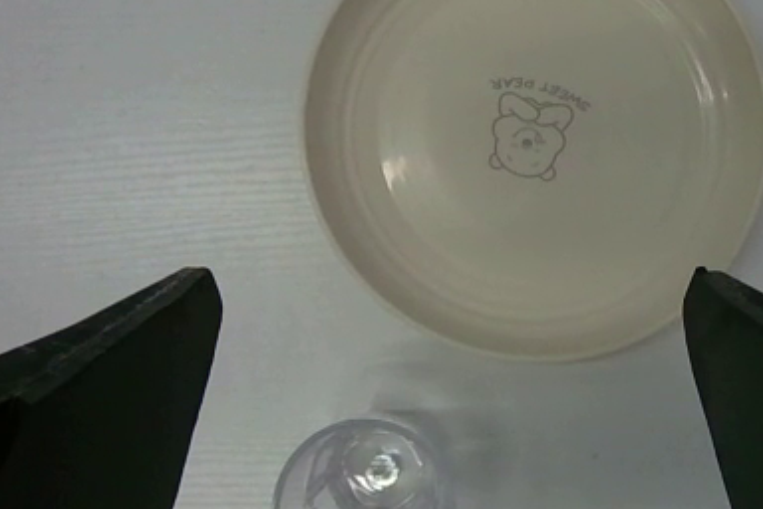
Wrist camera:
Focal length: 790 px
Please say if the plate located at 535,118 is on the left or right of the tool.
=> To grasp the plate located at 535,118, the jaws have to slide right.
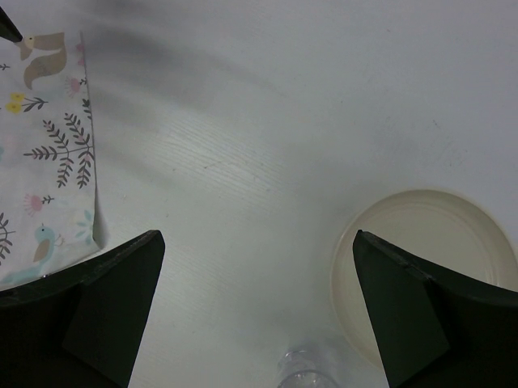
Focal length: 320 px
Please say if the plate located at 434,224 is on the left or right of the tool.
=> To grasp the plate located at 434,224, the jaws have to slide right.
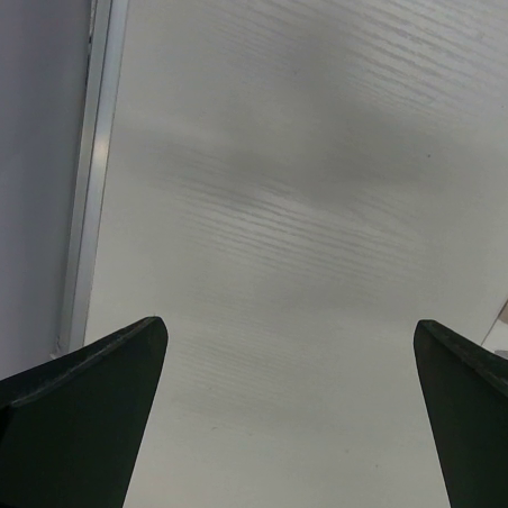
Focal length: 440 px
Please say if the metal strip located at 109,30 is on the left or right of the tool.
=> To grasp the metal strip located at 109,30, the jaws have to slide left.
